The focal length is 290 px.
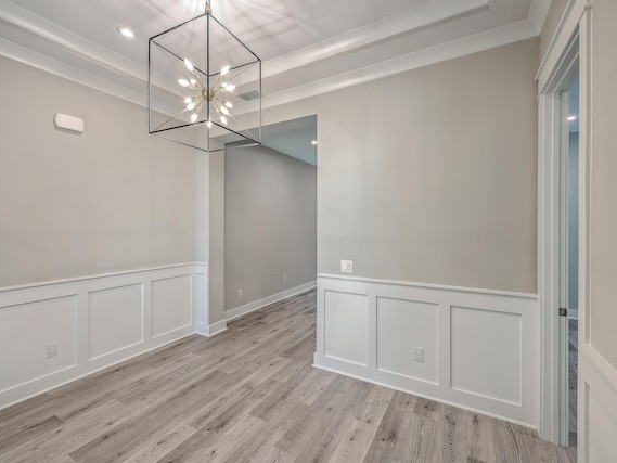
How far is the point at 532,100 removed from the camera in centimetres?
207

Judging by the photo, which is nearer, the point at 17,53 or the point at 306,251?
the point at 17,53

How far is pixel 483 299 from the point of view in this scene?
224 cm

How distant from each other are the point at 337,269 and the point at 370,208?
0.67 metres

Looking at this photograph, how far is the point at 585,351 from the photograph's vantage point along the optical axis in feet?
3.87

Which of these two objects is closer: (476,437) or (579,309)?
(579,309)

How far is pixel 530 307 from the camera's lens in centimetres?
209

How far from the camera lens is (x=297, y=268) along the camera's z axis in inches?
244

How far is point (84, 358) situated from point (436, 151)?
371 centimetres

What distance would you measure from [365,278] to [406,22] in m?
2.06

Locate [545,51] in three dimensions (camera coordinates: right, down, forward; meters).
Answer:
(1.49, -1.13, 1.84)

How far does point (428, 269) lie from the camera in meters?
2.43

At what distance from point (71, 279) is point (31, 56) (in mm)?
1907

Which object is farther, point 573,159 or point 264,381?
point 573,159

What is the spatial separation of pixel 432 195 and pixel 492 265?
690 millimetres

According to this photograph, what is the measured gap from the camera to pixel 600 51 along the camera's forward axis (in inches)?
42.6

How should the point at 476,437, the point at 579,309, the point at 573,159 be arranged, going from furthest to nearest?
the point at 573,159 > the point at 476,437 > the point at 579,309

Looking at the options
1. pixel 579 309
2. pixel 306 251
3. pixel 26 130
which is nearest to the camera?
pixel 579 309

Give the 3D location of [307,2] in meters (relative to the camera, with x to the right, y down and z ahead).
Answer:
(-0.01, -1.58, 2.01)

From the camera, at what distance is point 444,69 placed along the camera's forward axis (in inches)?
93.2

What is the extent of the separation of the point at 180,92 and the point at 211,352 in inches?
116

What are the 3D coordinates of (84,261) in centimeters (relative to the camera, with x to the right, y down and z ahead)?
(-215, 29, 275)

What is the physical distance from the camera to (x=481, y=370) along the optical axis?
7.37 ft
